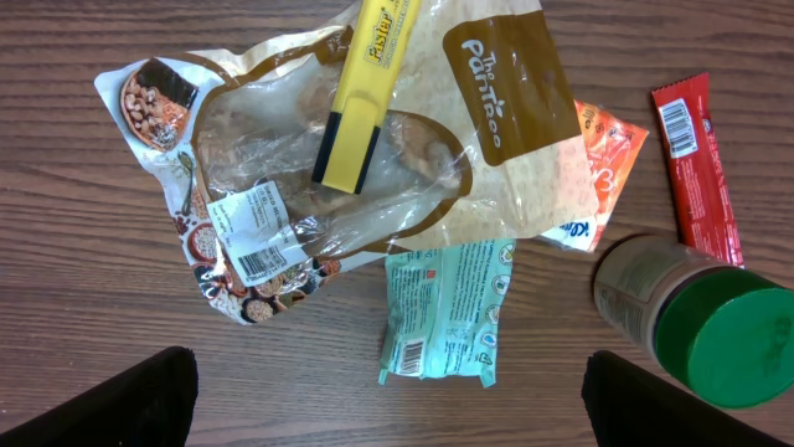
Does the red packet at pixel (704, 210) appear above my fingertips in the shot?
yes

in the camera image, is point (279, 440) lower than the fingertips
yes

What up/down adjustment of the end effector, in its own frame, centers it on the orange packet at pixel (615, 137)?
2.3 centimeters up

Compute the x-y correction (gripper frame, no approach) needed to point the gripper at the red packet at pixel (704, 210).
19.1 centimeters to the right, 2.5 centimeters down

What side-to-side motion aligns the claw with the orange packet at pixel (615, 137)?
11.9 centimeters to the right

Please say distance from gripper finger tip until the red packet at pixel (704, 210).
24.9 centimeters

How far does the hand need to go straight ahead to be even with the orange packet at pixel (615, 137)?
14.5 centimeters

